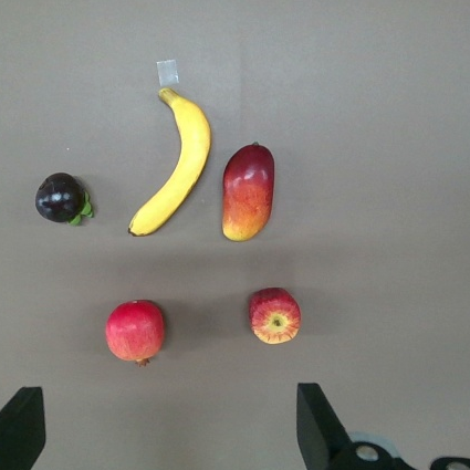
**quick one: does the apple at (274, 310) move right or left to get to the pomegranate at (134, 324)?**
left

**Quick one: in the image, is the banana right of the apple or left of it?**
left

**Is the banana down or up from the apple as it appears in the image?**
up

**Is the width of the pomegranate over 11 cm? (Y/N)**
N

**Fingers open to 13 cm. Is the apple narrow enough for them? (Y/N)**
Y

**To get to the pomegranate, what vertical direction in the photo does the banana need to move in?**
down

